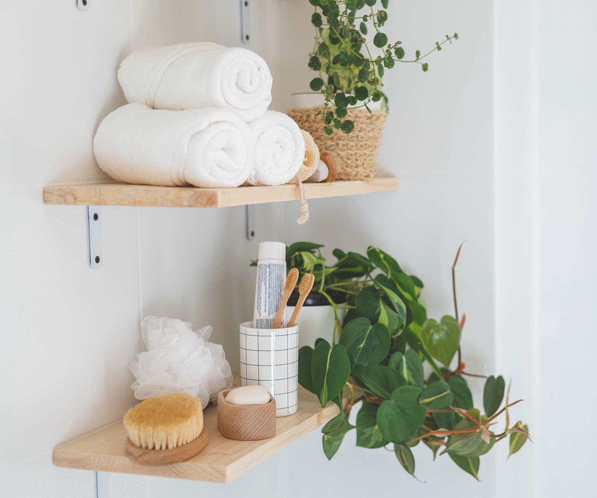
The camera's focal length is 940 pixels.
[request] Distance of the spot at pixel (391,300) from the lens?
[reply] 4 feet
[request] Depth to the white tube of toothpaste, please.
[reply] 4 feet
[request] The wooden body brush near (165,430) is how far from the camera?
[reply] 3 feet
[request] what is distance of the spot at pixel (128,338) to the camera
[reply] 4 feet
[request] From the camera, how far is the woven seagrass basket?
[reply] 4 feet
